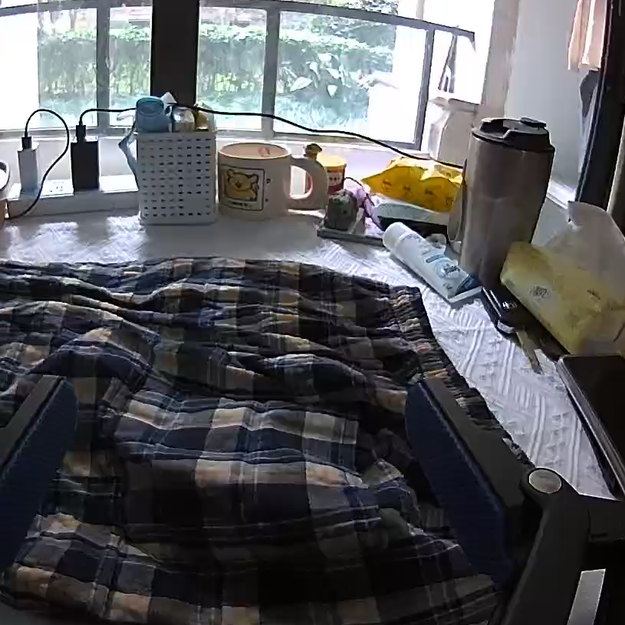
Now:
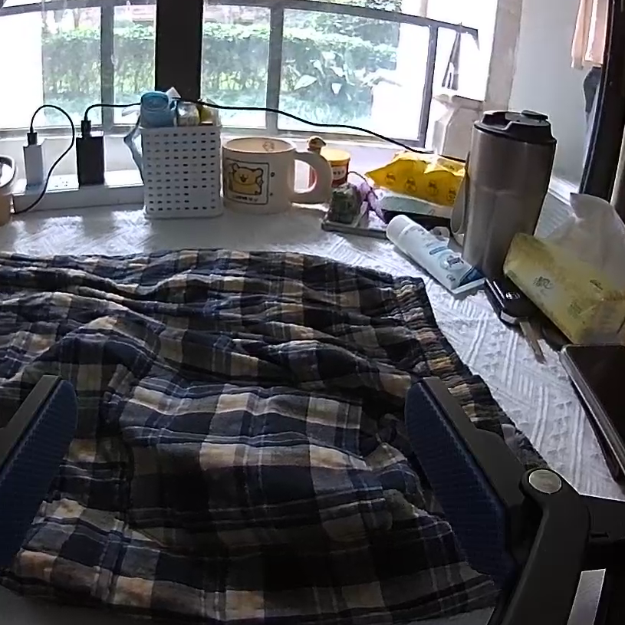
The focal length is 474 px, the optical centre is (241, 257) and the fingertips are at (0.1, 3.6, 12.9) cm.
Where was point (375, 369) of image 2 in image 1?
[371, 384]
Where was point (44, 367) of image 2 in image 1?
[37, 380]
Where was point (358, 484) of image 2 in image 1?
[354, 502]
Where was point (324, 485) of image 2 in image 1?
[320, 503]
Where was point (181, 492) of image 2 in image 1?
[176, 508]
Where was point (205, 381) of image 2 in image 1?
[200, 395]
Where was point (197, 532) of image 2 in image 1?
[192, 547]
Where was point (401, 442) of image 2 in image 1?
[397, 457]
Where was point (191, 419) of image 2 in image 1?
[186, 434]
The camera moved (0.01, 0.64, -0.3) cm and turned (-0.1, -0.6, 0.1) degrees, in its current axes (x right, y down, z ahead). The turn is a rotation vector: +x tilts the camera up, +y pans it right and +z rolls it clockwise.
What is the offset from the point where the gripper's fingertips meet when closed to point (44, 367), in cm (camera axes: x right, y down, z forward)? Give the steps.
In image 1: (37, 380)
Lens distortion: too large to triangulate
Depth ≈ 24.8 cm
Right of the camera ≈ -11.2 cm
Down from the camera ≈ 6.3 cm
Offset = (right, down, depth) - fingertips = (-11.2, 6.3, 24.8) - (0.1, 3.6, 12.9) = (-11.3, 2.7, 11.9) cm
Would closing now pinch that exact spot? no
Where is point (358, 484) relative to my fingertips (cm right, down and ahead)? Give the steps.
In image 1: (354, 502)
Lens distortion: too large to triangulate
Depth ≈ 16.6 cm
Right of the camera ≈ 4.6 cm
Down from the camera ≈ 8.9 cm
Offset = (right, down, depth) - fingertips = (4.6, 8.9, 16.6) - (0.1, 3.6, 12.9) = (4.5, 5.3, 3.7) cm
Would closing now pinch that exact spot? no
